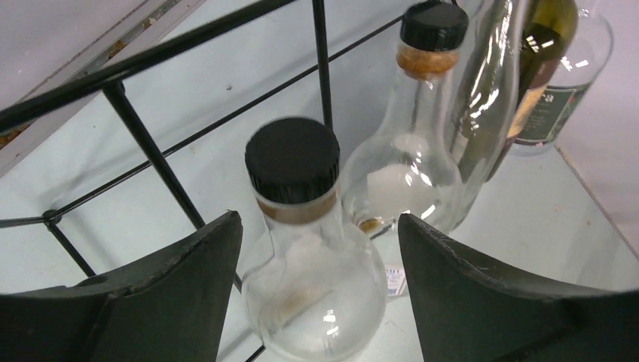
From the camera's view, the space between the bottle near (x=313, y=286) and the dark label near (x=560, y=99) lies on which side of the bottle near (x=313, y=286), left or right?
right
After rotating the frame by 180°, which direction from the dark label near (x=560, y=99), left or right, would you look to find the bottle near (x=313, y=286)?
right
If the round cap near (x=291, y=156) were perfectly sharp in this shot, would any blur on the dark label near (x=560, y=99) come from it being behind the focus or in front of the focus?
behind the focus
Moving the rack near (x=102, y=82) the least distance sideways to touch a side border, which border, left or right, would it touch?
left
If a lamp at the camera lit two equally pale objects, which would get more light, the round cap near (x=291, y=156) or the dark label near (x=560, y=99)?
the round cap
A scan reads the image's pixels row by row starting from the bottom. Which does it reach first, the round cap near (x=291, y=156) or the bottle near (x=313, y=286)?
the bottle
